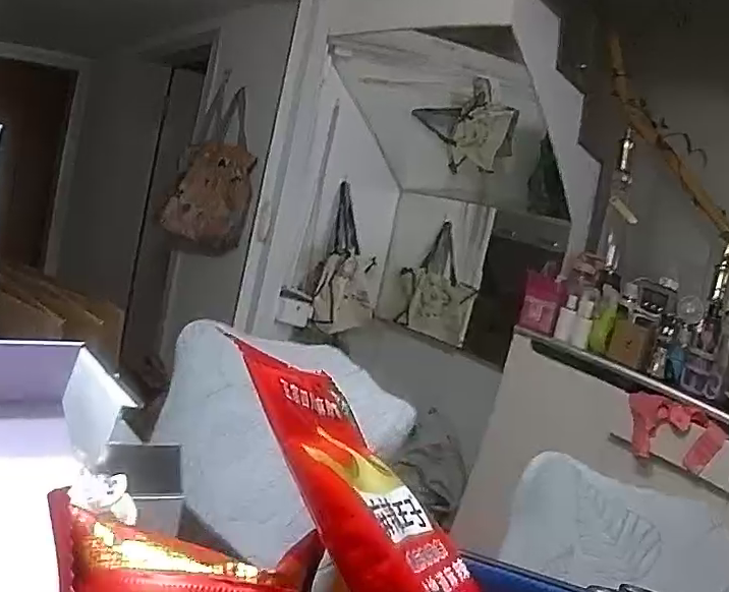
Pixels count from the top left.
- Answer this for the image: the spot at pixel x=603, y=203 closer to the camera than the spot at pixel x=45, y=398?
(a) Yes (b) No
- b
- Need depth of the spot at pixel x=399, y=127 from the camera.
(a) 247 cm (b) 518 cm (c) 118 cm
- a
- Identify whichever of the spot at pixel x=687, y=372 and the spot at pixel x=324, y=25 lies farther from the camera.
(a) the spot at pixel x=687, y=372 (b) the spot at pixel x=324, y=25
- b
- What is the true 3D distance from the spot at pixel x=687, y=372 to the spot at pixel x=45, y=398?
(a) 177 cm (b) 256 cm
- a
